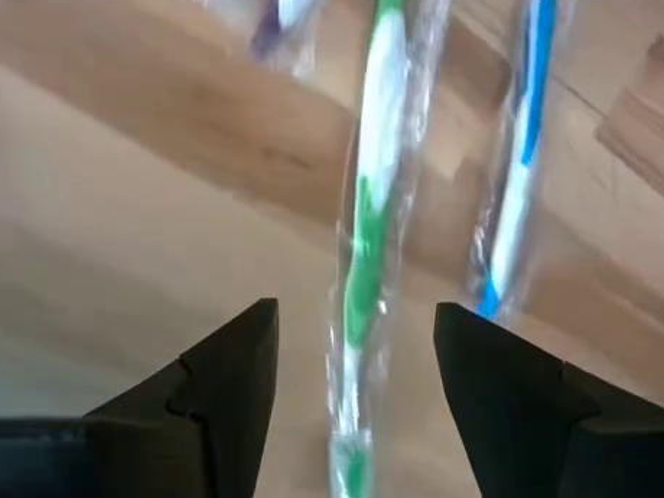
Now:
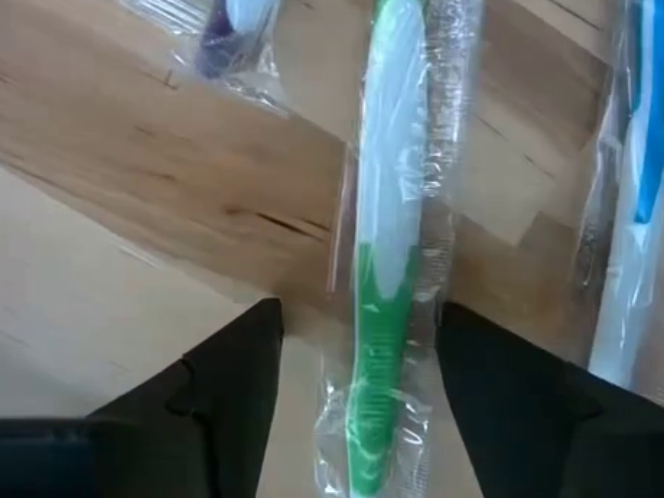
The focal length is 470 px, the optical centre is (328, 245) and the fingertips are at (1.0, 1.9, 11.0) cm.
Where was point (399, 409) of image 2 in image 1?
[379, 285]
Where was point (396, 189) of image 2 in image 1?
[387, 141]
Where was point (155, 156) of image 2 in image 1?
[215, 115]
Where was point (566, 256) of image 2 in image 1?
[480, 187]
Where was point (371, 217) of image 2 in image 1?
[370, 159]
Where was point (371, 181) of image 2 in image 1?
[371, 135]
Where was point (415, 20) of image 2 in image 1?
[401, 29]
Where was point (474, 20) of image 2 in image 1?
[437, 32]
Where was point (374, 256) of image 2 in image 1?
[370, 185]
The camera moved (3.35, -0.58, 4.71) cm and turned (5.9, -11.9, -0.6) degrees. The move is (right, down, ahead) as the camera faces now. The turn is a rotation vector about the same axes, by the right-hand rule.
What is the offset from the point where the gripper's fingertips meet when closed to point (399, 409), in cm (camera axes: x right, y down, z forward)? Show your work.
Match in image 1: (379, 285)
Lens distortion: small
Corrected for the turn = (379, 285) rotated by (-5.9, 11.9, 0.6) degrees = (482, 339)
Disparity in x = 482 - 399 = 83 px
Pixels from centre = 482 - 328 = 154 px
Depth = (focal length * move right - pixels from centre * move ahead) / disparity = (470 * 3.35 - 154 * 4.71) / 83 = (1574.5 - 725.34) / 83 = 849.16 / 83 = 10.2 cm
Right of the camera = (x - centre x) * depth / focal length = (399 - 328) * 10.2 / 470 = 1.5 cm
Down from the camera = (y - centre y) * depth / focal length = (409 - 245) * 10.2 / 470 = 3.6 cm
Offset = (right, down, depth) - fingertips = (1.5, 3.6, 10.2) - (1.0, 1.9, 11.0) = (0.5, 1.7, -0.8) cm
Between the fingers? maybe
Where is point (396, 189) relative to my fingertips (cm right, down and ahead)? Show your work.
Match in image 1: (387, 141)
Lens distortion: small
Corrected for the turn = (387, 141) rotated by (-5.9, 11.9, 0.6) degrees = (489, 188)
Disparity in x = 489 - 396 = 93 px
Pixels from centre = 489 - 328 = 161 px
Depth = (focal length * move right - pixels from centre * move ahead) / disparity = (470 * 3.35 - 161 * 4.71) / 93 = (1574.5 - 758.31) / 93 = 816.19 / 93 = 8.8 cm
Right of the camera = (x - centre x) * depth / focal length = (396 - 328) * 8.8 / 470 = 1.3 cm
Down from the camera = (y - centre y) * depth / focal length = (189 - 245) * 8.8 / 470 = -1.0 cm
Offset = (right, down, depth) - fingertips = (1.3, -1.0, 8.8) - (1.0, 1.9, 11.0) = (0.3, -2.9, -2.2) cm
Between the fingers? no
